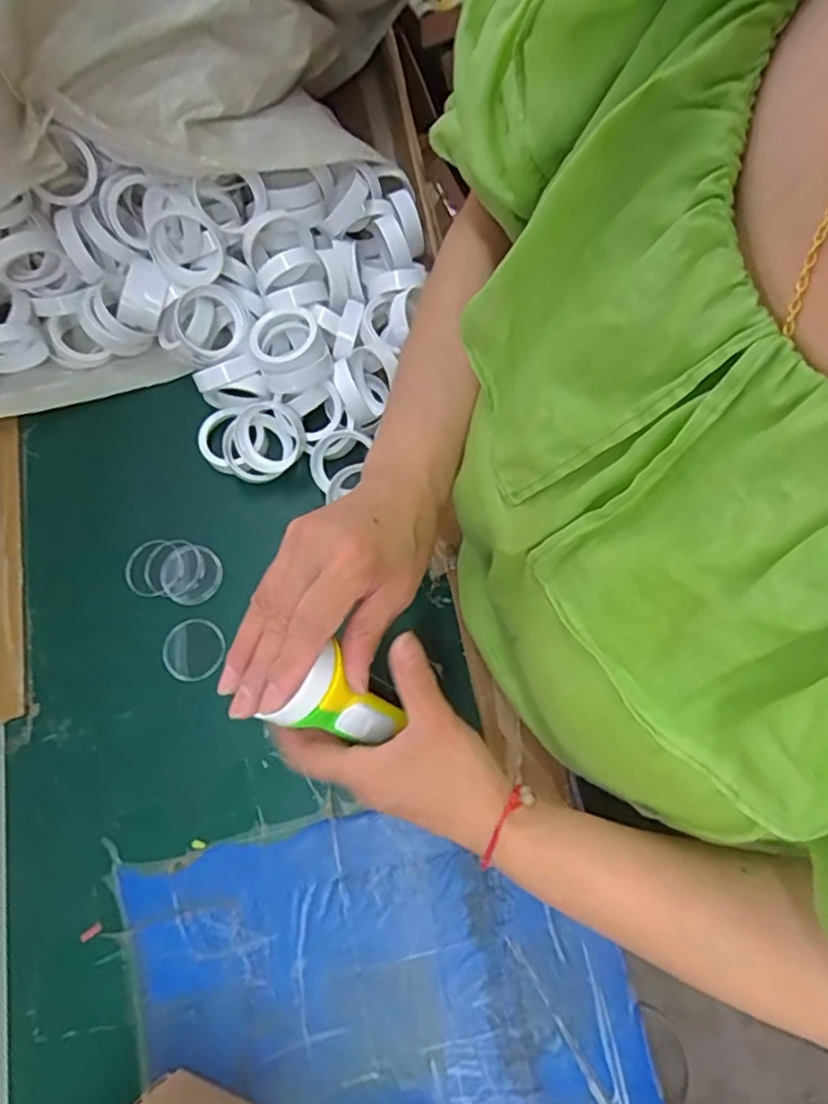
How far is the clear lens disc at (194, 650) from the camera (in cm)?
47.4
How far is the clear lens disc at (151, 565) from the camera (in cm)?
49.1
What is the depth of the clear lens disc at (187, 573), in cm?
48.8
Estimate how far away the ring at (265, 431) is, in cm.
48.6
